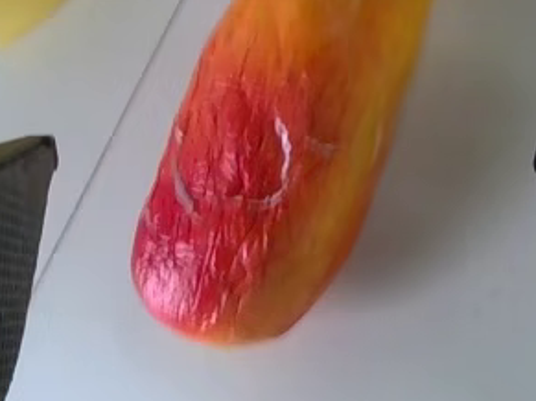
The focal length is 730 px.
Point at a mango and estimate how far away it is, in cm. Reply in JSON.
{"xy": [280, 135], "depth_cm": 16.0}
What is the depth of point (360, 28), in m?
0.161
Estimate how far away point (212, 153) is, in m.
0.170
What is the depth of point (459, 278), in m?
0.169
